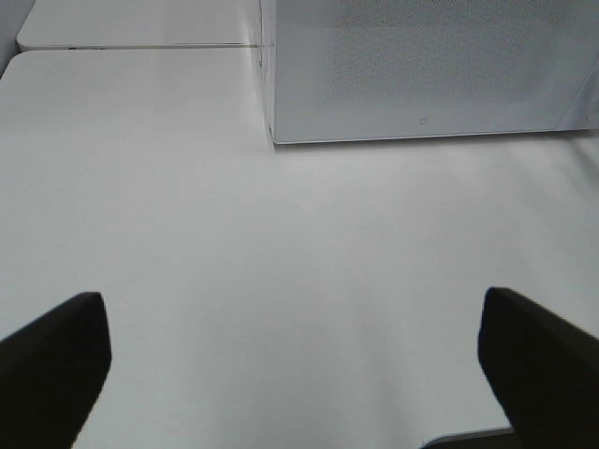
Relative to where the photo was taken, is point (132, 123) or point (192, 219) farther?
point (132, 123)

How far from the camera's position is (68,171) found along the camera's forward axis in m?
0.51

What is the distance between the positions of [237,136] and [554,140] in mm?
381

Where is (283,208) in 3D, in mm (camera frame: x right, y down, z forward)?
(-15, 4, 480)

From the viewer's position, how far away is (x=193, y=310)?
15.74 inches

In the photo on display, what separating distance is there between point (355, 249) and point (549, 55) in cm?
28.4

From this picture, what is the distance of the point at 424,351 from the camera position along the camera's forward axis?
38.1 centimetres

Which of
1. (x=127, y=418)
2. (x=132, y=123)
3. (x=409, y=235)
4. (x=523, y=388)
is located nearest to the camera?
(x=523, y=388)

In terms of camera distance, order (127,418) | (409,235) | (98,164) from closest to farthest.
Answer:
(127,418) → (409,235) → (98,164)

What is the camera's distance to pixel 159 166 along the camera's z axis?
514mm

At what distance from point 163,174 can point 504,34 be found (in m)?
0.38

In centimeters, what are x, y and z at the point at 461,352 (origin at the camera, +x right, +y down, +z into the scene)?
(13.4, 12.1, 38.1)

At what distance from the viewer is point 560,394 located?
0.09 metres

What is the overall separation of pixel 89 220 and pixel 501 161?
45.1 cm

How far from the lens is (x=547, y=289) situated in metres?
0.42

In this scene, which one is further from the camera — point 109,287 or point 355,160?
point 355,160

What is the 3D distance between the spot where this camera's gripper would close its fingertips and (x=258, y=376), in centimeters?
26.5

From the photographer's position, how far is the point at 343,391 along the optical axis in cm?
35.7

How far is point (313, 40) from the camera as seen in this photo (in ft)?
1.42

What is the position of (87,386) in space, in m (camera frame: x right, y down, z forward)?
(-0.049, 0.043, 0.109)

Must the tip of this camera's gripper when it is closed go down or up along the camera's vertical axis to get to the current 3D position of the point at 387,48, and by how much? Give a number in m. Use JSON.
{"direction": "up", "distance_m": 0.183}

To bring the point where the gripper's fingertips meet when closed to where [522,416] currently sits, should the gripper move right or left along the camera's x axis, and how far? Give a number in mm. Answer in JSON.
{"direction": "right", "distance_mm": 50}

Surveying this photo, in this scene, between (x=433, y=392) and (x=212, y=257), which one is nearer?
(x=433, y=392)

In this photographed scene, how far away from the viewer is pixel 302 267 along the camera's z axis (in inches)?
17.00

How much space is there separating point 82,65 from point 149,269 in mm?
365

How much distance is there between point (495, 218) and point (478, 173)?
0.07 metres

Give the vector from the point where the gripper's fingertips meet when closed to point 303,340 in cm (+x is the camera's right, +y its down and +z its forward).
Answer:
(0.5, 8.1, 26.4)
